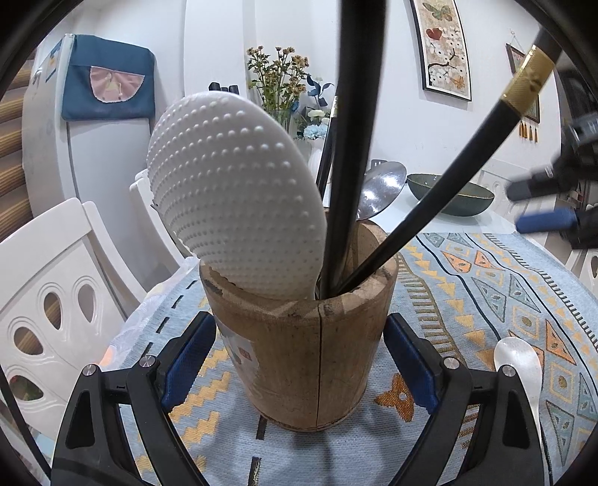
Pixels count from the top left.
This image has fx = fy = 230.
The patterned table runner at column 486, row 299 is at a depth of 21.4 cm.
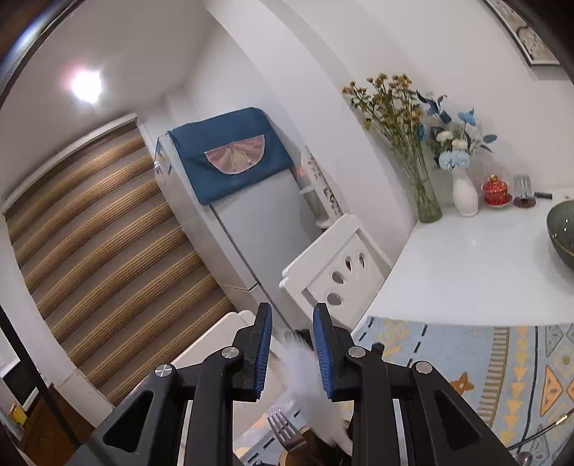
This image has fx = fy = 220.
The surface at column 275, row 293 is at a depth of 108.1 cm.
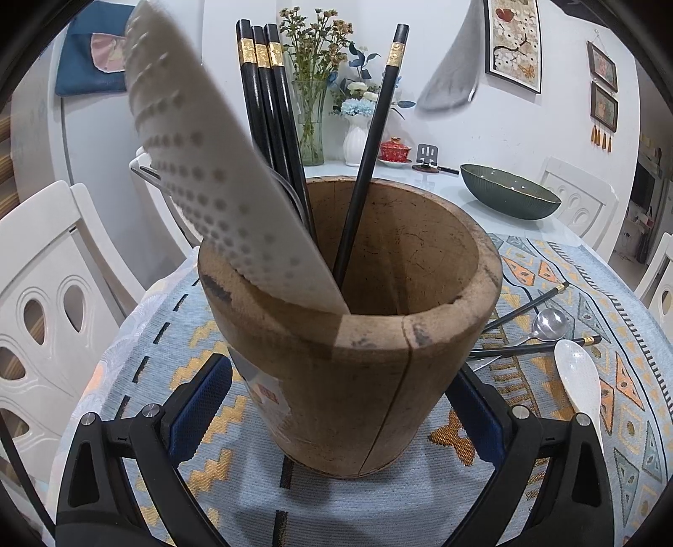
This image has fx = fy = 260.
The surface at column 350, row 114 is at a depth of 66.5 cm.
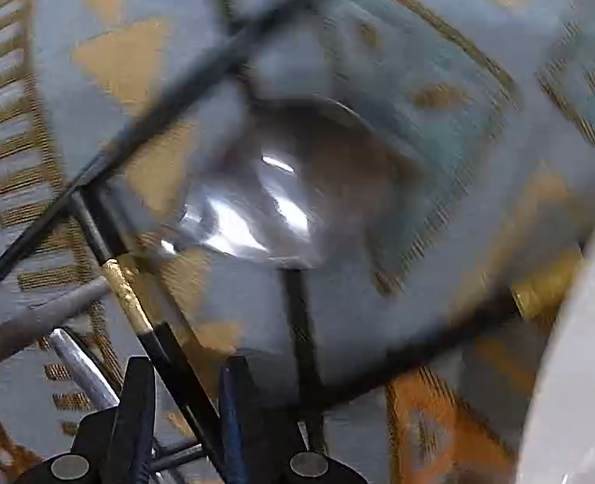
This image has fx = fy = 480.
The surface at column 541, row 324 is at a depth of 12.3 cm.
